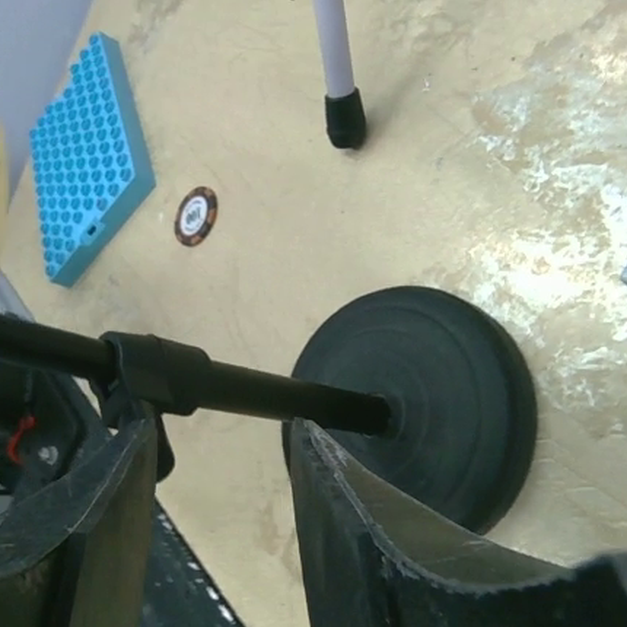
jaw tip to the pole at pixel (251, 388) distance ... 54 millimeters
